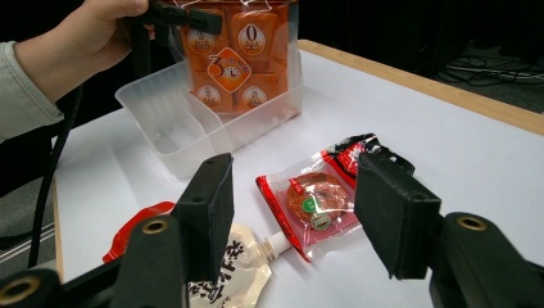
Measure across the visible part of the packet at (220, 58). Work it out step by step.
Actual size: about 18.1 cm
Endpoints: (176, 58), (299, 58)
Size in pixels = 299 - 176 = 123 px
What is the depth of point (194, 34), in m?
0.359
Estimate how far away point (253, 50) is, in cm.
36.5
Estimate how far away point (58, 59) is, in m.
0.334
